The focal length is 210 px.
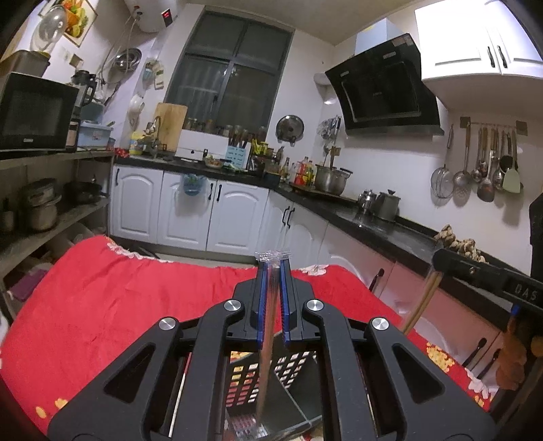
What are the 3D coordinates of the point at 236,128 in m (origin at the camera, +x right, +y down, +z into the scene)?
(-0.353, -0.880, 1.965)

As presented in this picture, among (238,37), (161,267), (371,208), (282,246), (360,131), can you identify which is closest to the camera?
(161,267)

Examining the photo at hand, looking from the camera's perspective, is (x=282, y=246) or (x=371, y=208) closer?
(x=371, y=208)

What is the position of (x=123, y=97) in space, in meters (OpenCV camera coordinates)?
(-1.285, -1.030, 1.250)

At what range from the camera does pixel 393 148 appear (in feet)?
3.815

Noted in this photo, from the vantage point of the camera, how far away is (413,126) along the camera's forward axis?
91.9 centimetres

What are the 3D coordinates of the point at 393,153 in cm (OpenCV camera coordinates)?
(80.4, -40.9, 116.6)

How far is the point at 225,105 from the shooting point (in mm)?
1946

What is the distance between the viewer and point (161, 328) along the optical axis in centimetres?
6.0

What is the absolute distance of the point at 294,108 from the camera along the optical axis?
6.622 ft

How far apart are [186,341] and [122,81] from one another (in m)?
2.090

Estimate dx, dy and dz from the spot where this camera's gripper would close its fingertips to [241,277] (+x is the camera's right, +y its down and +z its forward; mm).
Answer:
(-70, 113, 353)

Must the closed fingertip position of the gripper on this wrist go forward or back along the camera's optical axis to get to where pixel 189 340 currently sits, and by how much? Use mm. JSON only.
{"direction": "back", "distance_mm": 69}

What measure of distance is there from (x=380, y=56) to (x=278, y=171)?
4.554 ft

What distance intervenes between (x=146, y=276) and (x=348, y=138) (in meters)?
1.769

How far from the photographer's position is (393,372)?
0.040 metres

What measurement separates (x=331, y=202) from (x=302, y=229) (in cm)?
25.5

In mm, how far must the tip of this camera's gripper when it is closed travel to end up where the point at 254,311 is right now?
55

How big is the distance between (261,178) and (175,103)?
4.066 feet

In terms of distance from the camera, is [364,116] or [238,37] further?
[238,37]

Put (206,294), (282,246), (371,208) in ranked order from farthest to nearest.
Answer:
(282,246), (371,208), (206,294)

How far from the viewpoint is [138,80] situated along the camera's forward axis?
1276 mm

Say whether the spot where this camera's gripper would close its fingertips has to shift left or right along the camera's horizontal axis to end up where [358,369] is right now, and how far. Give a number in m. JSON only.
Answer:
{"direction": "right", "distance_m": 0.026}

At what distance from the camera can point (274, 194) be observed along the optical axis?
1.525 meters

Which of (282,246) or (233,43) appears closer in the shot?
(282,246)

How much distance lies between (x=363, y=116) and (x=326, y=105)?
873 millimetres

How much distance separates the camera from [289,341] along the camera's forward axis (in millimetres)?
65
